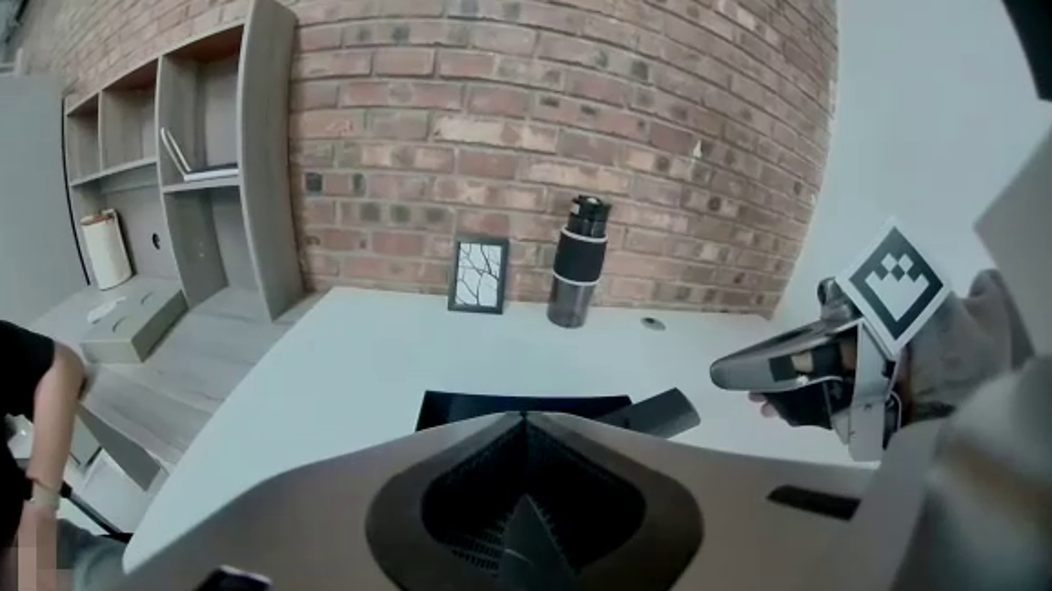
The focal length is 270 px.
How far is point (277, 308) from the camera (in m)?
0.444
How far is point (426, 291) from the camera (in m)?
0.584
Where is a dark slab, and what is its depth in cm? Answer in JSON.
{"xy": [470, 408], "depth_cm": 28.5}
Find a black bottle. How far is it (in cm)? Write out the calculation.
Position in the image: (576, 262)
Edge pixels: (553, 257), (602, 267)
Apparent span = √((602 − 553)² + (267 − 257)²) = 50 px
True span ≈ 8.8 cm
Distance = focal length × true span ÷ apparent span = 270 × 8.8 ÷ 50 = 47.5 cm
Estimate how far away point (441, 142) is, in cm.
46.1
